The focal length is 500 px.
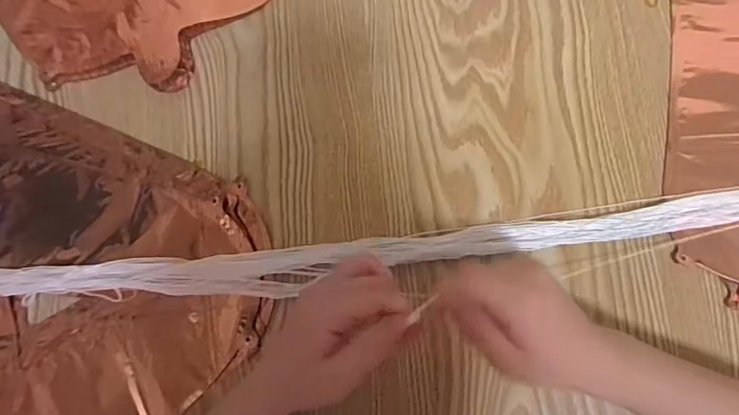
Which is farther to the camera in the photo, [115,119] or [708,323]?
[115,119]

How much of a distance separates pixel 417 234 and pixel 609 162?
0.512 feet

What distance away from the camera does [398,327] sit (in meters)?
0.284

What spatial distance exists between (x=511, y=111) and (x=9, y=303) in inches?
16.59

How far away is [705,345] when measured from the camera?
0.330 meters

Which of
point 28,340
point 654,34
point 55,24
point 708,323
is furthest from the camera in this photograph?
point 55,24

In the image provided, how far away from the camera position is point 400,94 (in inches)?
15.99

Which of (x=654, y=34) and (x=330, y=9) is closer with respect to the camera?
(x=654, y=34)

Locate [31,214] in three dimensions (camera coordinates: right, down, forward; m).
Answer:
(-0.273, 0.008, 0.441)

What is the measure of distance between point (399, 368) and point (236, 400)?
4.64 inches

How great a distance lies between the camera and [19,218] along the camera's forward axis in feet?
1.459

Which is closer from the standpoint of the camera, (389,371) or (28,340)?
(389,371)

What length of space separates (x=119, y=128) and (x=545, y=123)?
13.61 inches

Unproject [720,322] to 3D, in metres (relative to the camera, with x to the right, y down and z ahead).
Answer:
(0.254, 0.083, 0.331)

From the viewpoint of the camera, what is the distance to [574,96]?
1.247 feet

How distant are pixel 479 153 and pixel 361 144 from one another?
9.4cm

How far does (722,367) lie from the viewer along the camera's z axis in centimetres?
32.6

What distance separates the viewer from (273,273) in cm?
39.2

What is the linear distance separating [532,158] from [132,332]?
1.115 feet

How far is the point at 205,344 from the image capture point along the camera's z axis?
391 millimetres

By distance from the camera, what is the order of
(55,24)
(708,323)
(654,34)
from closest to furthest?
(708,323) < (654,34) < (55,24)

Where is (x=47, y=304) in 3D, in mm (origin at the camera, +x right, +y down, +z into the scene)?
(-257, 80, 430)

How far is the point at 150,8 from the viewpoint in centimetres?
45.2
